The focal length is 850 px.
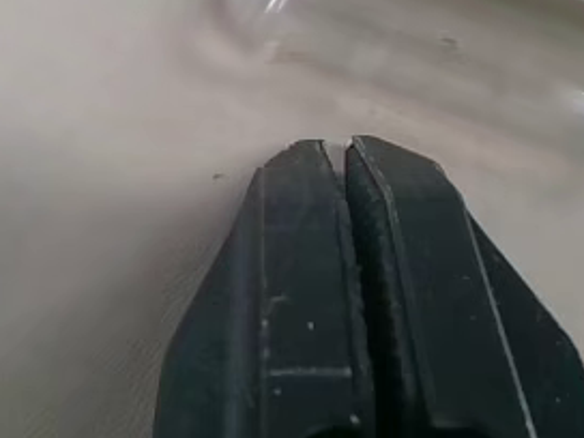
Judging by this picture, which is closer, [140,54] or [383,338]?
[383,338]

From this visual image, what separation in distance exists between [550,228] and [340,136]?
2.8 cm

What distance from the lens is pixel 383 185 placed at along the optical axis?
8.8 centimetres

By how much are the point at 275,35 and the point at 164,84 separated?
0.056 ft

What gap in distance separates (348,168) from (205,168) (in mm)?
17

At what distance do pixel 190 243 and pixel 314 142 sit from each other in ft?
0.07

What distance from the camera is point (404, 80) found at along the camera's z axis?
0.367ft

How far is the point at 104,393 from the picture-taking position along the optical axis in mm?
90

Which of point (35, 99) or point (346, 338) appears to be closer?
point (346, 338)

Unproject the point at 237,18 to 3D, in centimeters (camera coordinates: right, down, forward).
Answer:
(-0.7, -2.7, 11.4)

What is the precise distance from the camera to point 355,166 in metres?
0.10

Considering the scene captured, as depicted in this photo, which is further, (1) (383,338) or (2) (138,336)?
(2) (138,336)

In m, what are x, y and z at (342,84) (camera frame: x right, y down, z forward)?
(0.007, -0.018, 0.111)

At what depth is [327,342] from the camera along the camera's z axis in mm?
64

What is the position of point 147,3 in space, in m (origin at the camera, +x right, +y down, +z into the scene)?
(-0.020, -0.030, 0.113)

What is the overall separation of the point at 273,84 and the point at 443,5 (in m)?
0.03

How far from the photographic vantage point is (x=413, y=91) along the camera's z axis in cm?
11.1

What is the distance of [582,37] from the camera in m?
0.12

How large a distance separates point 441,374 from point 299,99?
5.5 centimetres

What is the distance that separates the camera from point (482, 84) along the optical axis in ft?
0.37

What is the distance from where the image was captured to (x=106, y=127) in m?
0.10
